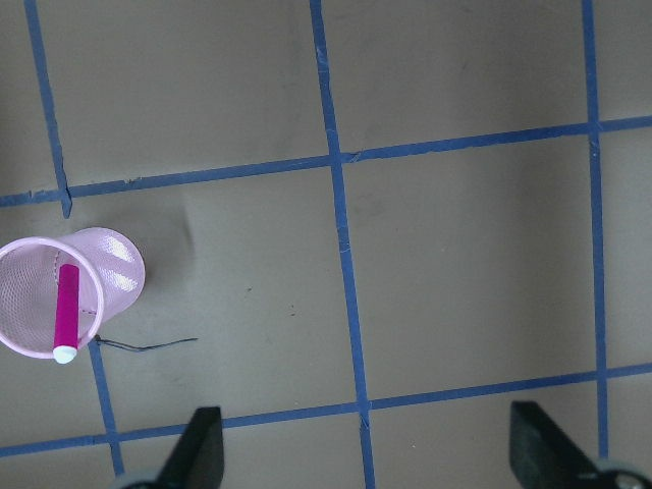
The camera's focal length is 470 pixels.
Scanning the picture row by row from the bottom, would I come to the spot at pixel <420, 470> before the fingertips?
yes
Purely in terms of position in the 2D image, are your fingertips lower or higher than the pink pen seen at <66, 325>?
lower
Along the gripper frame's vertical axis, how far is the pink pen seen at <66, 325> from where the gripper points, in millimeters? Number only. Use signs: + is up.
-22
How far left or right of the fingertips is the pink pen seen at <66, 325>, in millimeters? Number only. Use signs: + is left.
204
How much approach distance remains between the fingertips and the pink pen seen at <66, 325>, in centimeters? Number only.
18.4
